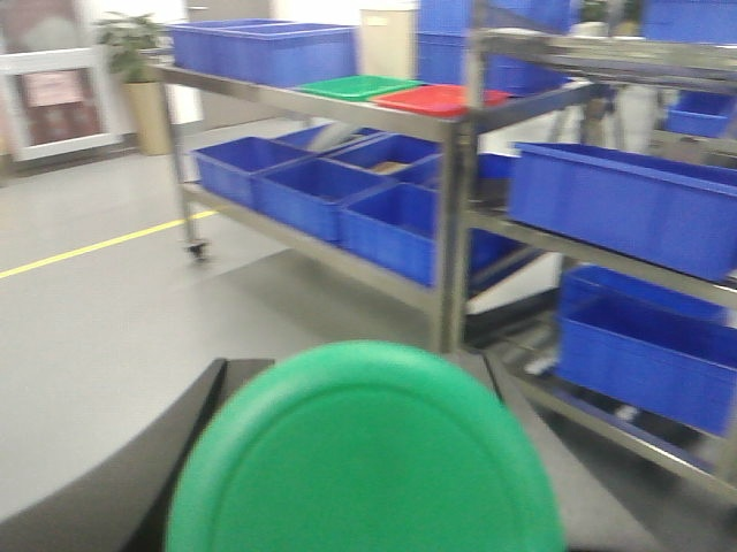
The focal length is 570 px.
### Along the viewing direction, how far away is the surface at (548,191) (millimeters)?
1192 mm

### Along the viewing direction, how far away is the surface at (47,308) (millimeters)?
2306 mm

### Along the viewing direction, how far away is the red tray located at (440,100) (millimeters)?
1443 mm

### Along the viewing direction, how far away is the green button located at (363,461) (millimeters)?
70 mm

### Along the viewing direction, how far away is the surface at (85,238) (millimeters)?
2929 mm

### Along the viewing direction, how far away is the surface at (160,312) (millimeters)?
2267 mm

